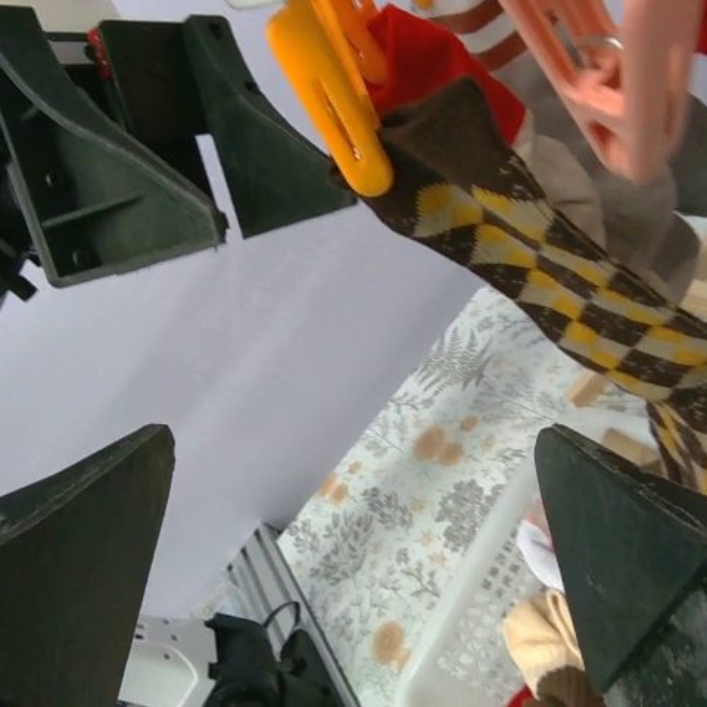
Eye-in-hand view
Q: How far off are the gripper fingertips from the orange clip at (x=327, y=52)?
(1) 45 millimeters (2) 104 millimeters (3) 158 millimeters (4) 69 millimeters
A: 2
